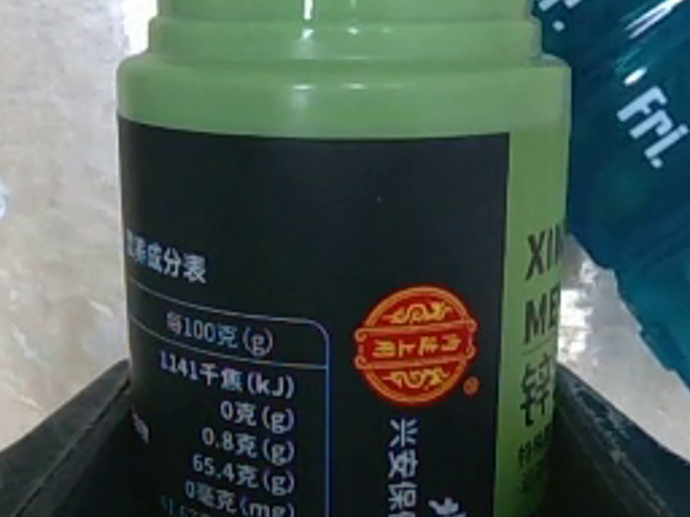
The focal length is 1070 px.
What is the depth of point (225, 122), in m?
0.097
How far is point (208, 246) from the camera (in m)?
0.100
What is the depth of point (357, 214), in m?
0.096
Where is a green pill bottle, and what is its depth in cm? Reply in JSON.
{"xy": [343, 103], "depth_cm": 9.4}
